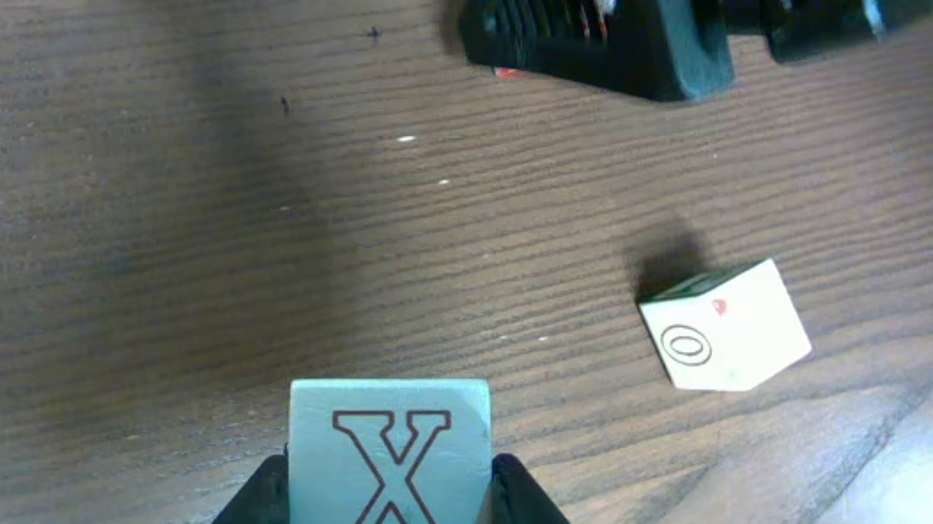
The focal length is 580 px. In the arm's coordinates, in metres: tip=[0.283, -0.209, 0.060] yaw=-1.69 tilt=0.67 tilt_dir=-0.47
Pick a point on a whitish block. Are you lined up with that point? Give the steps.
Whitish block: pixel (388, 436)
Going straight down, the gripper lands at: (381, 489)
Error right in the image ~ -0.003 m
Error up in the image ~ 0.010 m
Image right, in the arm's axes = (cos(yaw), sin(yaw)) = (cos(-1.69), sin(-1.69)) = (-0.119, -0.993)
Image up, in the arm's axes = (-sin(yaw), cos(yaw)) = (0.993, -0.119)
Move = error right * image right + error up * image up = -0.003 * (-0.119, -0.993) + 0.010 * (0.993, -0.119) = (0.010, 0.002) m
New position = tip + move = (0.283, -0.209) + (0.010, 0.002) = (0.293, -0.207) m
Length of the move = sqrt(0.010**2 + 0.002**2) = 0.010 m
Lined up (within 0.02 m)? 0.010 < 0.02, so yes
